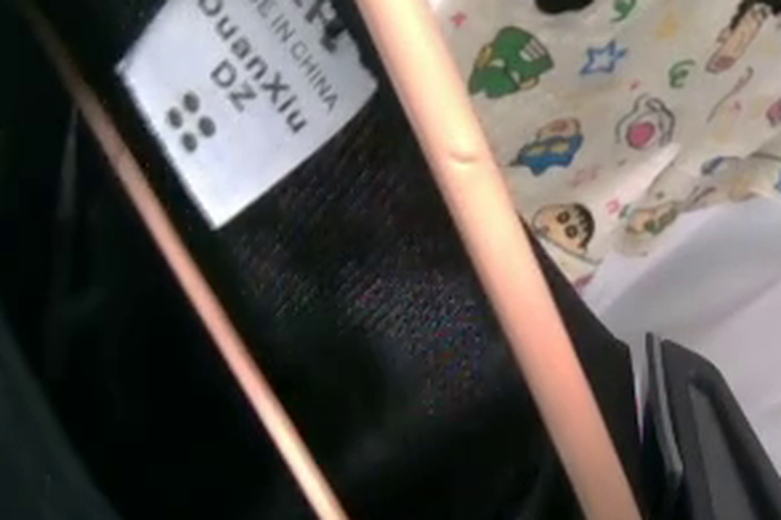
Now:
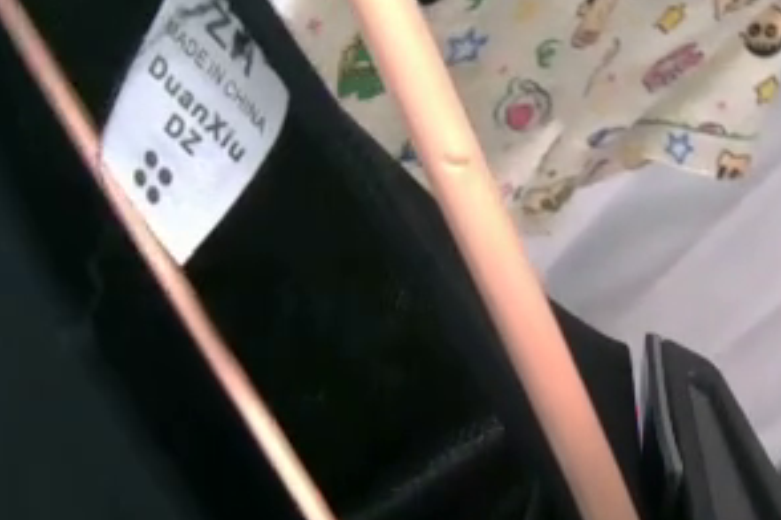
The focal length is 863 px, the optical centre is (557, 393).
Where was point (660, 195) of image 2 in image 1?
[754, 229]
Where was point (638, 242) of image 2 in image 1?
[721, 274]
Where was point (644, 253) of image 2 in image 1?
[725, 285]
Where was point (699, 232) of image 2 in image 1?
out of view
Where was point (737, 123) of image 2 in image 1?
out of view
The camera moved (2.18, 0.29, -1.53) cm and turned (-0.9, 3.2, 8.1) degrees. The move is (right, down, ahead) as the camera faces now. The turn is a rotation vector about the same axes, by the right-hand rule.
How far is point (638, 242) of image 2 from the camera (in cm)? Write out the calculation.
Match in image 1: (721, 274)
Lens distortion: small
With the camera's turn undone = (721, 274) rotated by (0.9, -3.2, -8.1) degrees = (653, 243)
Shift in x = 653 - 638 = 15 px
Pixels from centre = 653 - 557 = 96 px
Depth = (focal length * move right - pixels from centre * move ahead) / shift = (863 * 2.18 - 96 * (-1.53)) / 15 = (1881.34 - (-146.88)) / 15 = 2028.22 / 15 = 135.2 cm
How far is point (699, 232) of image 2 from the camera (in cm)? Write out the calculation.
Match in image 1: out of view, so can't triangulate
Estimated depth: about 131.5 cm
